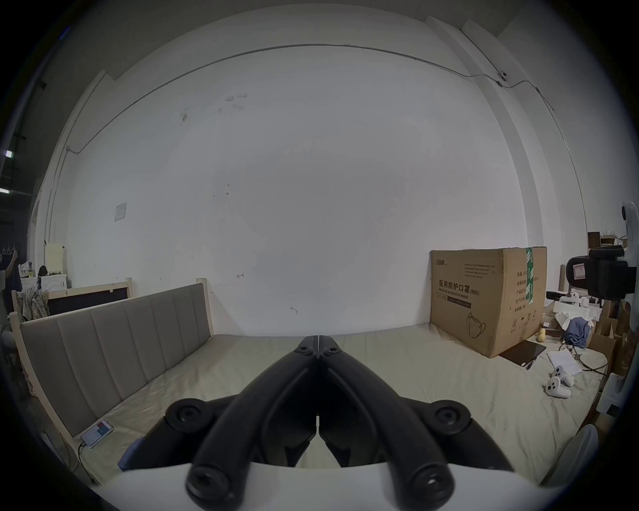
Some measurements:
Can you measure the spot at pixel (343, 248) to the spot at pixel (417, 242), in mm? 512 millimetres
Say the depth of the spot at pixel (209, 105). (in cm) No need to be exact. 112 centimetres
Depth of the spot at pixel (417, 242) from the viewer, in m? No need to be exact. 1.15 metres
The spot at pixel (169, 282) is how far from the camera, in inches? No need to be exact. 44 inches
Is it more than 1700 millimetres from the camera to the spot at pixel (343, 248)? No
